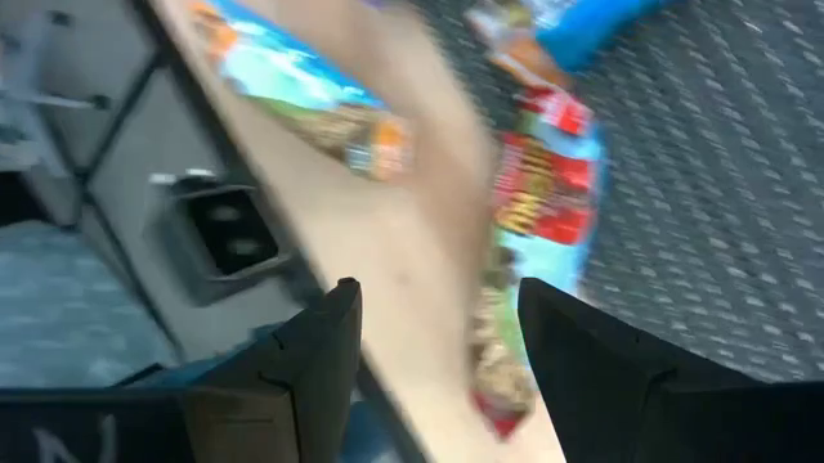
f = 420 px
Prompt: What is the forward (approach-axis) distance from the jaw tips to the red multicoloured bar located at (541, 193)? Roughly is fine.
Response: about 4 cm

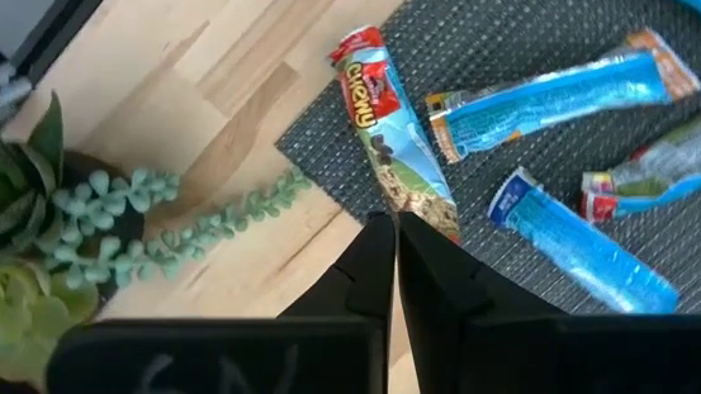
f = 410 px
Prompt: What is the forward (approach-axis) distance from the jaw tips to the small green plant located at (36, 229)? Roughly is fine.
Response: about 6 cm

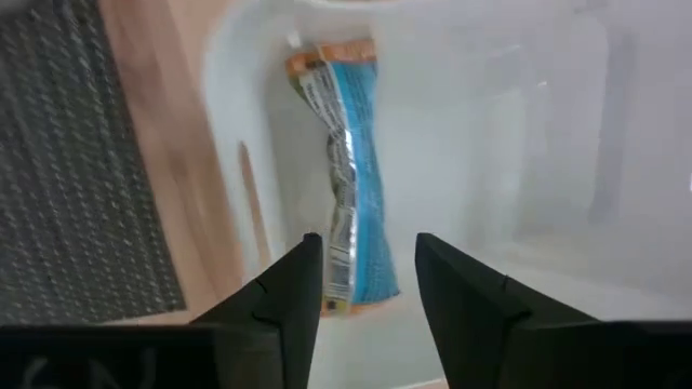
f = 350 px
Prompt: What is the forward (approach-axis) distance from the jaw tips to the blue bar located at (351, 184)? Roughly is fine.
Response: about 5 cm

